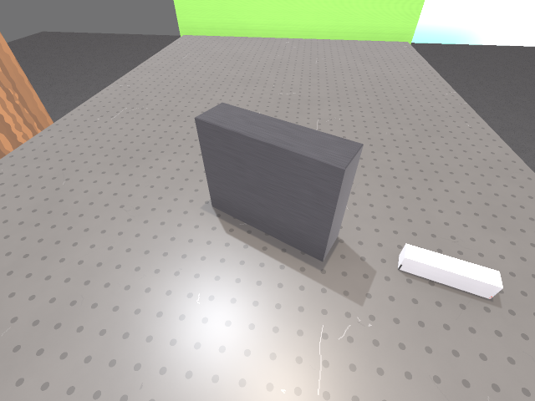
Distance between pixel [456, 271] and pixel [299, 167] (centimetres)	17.1 centimeters
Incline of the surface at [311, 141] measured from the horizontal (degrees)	0 deg
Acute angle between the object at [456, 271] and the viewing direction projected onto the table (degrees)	67 deg
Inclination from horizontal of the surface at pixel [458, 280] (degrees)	90 deg
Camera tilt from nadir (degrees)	47 deg
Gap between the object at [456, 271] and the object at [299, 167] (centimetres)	6.4 centimeters
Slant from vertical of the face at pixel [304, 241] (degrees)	0 deg
